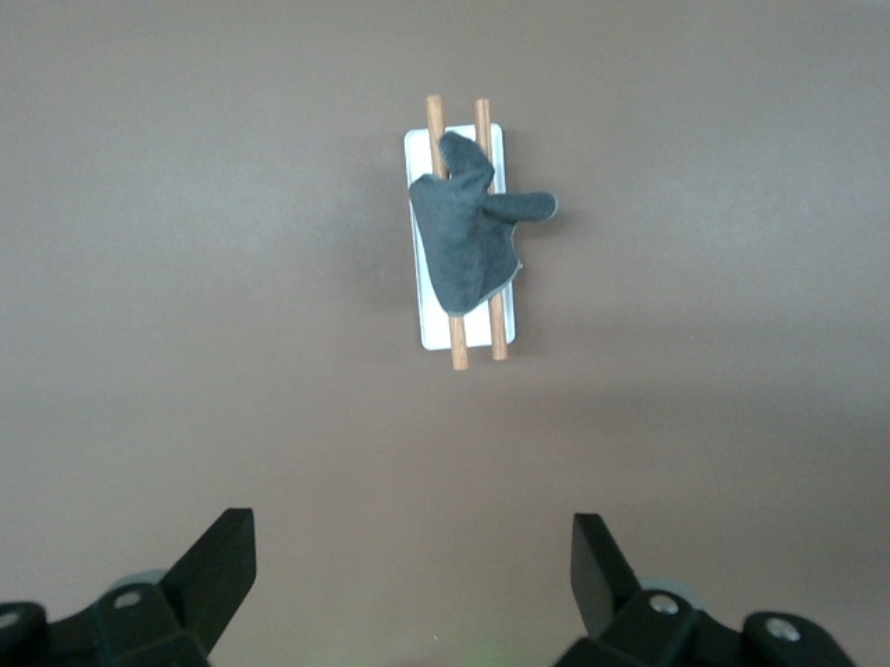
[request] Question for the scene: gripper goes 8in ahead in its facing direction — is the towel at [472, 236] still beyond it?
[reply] Yes
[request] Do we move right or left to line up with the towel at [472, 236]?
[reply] right
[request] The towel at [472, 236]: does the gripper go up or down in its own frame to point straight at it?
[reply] Up
